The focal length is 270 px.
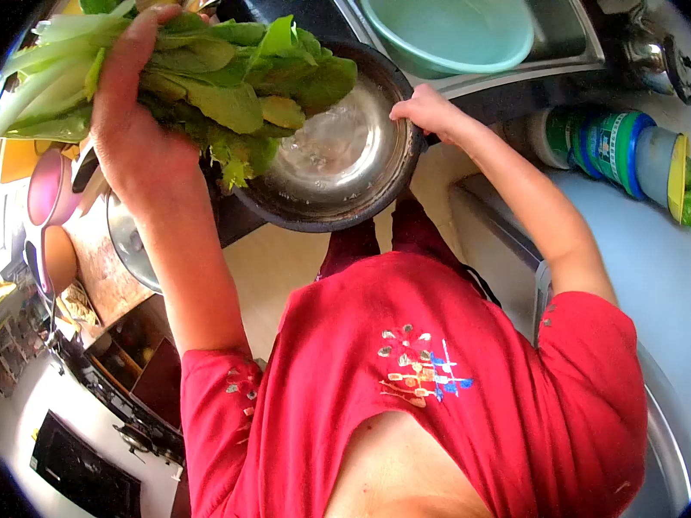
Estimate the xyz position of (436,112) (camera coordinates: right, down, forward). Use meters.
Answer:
(0.107, -0.179, 0.272)

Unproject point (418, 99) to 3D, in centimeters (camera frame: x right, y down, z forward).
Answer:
(8.8, -20.0, 27.9)

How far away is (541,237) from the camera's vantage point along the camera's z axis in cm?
23.7

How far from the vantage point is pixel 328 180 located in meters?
0.414

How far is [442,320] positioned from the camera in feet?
0.683

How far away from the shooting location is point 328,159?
0.412 m

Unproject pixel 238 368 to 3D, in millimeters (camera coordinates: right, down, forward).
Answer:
(-97, 98, 211)

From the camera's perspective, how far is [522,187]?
0.777ft

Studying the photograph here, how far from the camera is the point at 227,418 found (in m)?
0.174

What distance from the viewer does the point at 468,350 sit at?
7.02 inches

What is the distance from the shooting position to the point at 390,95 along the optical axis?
0.329m

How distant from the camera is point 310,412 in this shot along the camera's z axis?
17.4cm
